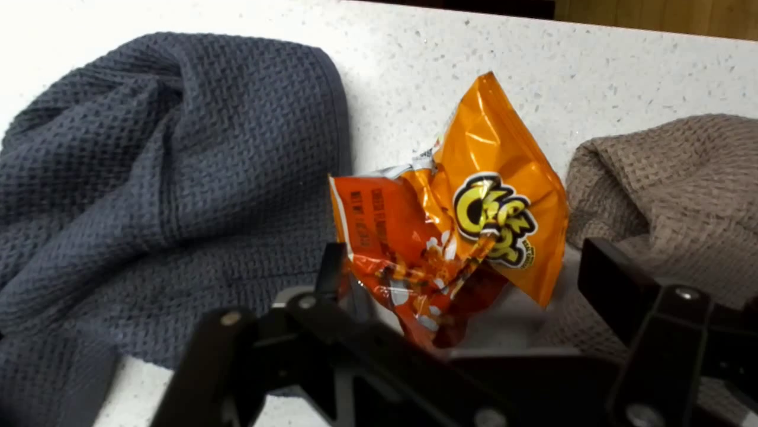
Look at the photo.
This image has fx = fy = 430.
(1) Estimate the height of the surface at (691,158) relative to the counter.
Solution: Approx. 37 mm
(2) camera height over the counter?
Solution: Approx. 234 mm
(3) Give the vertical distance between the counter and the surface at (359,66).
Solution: Approx. 0 mm
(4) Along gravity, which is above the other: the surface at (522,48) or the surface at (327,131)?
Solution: The surface at (327,131)
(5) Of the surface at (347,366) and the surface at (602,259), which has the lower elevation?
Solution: The surface at (602,259)
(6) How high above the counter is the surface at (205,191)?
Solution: Approx. 48 mm
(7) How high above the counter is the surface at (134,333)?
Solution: Approx. 45 mm
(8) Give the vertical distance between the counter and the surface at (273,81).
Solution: Approx. 29 mm
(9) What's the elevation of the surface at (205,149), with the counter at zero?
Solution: Approx. 40 mm
